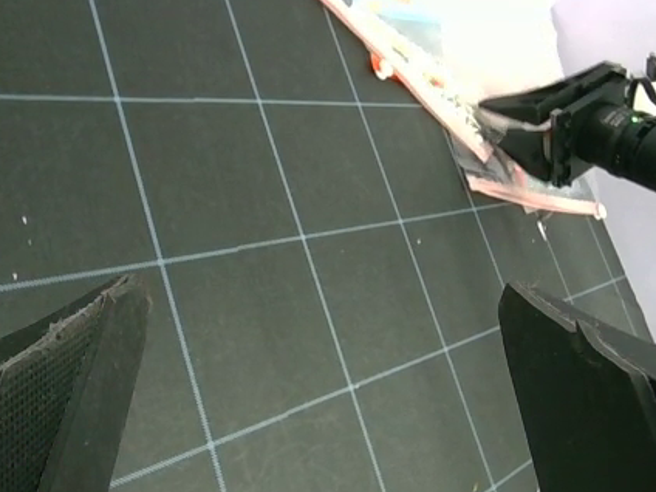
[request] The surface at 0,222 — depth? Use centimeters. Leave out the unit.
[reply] 31.2
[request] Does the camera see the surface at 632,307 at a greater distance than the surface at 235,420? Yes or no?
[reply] Yes
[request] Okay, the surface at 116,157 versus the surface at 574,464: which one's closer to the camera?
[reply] surface at 574,464
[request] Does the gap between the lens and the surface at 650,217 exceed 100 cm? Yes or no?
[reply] No
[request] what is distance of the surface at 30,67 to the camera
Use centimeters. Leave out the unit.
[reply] 34.9
